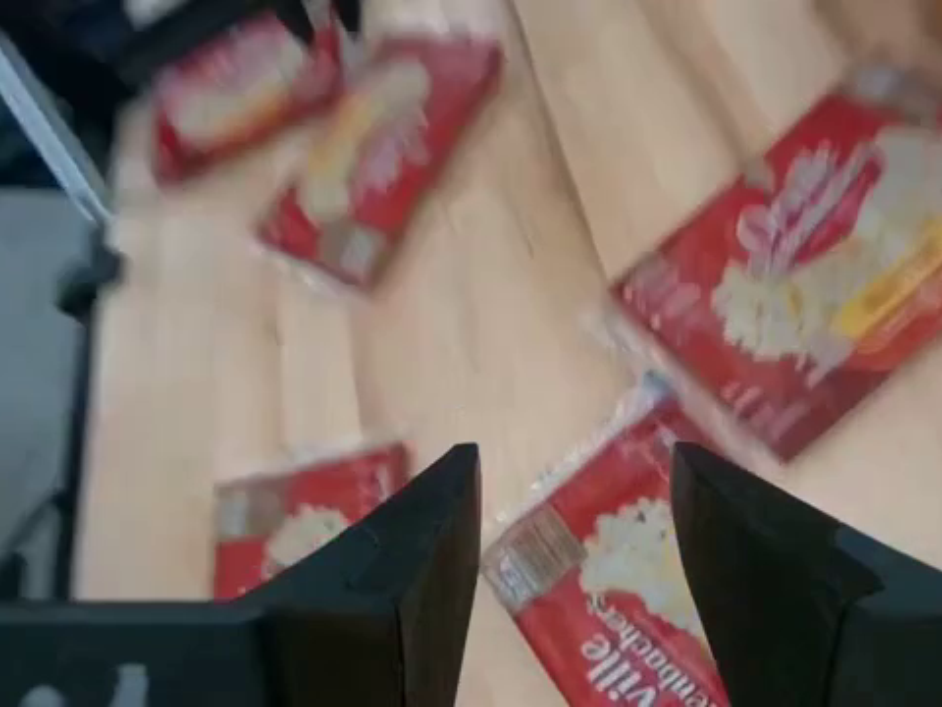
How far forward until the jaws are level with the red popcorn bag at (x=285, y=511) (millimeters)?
158 mm in the pointing direction.
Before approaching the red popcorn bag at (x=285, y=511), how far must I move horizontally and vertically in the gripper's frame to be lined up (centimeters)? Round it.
The gripper should go 12 cm to the left and 12 cm down.
